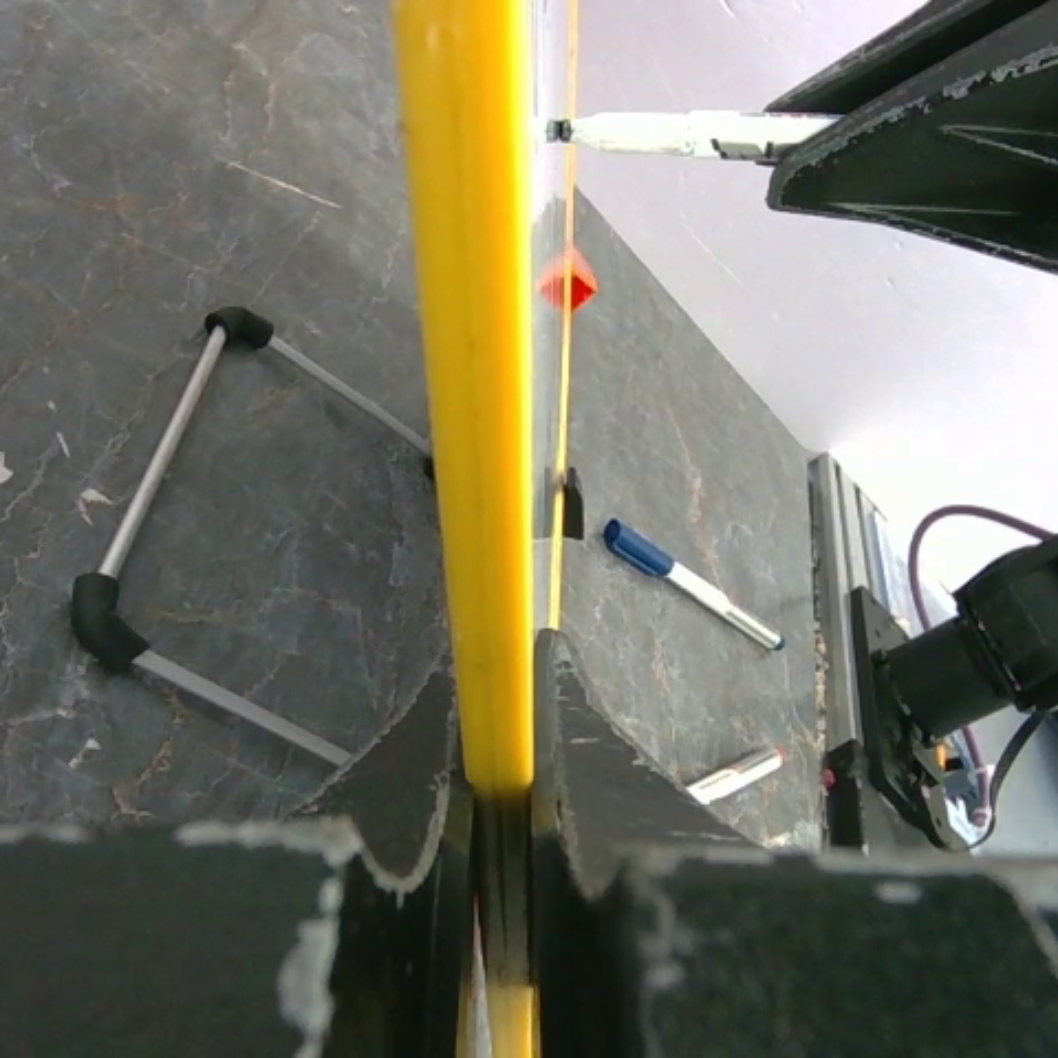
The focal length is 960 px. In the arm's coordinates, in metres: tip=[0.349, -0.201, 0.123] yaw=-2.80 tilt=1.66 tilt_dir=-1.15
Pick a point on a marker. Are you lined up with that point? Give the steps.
Marker: pixel (631, 545)
Spot straight below the gripper: (169, 907)
Error right in the picture: about 0.177 m
Error up in the picture: about 0.236 m
Picture right, in the arm's axes = (cos(yaw), sin(yaw)) = (cos(-2.80), sin(-2.80)) = (-0.942, -0.335)
Picture up, in the arm's axes = (-sin(yaw), cos(yaw)) = (0.335, -0.942)
Move = error right * picture right + error up * picture up = 0.177 * (-0.942, -0.335) + 0.236 * (0.335, -0.942) = (-0.088, -0.282) m
Target = tip + move = (0.349, -0.201) + (-0.088, -0.282) = (0.261, -0.483) m
Length of the move = sqrt((-0.088)^2 + (-0.282)^2) = 0.295 m
Lined up (within 0.02 m)? 0.295 >= 0.02, so no
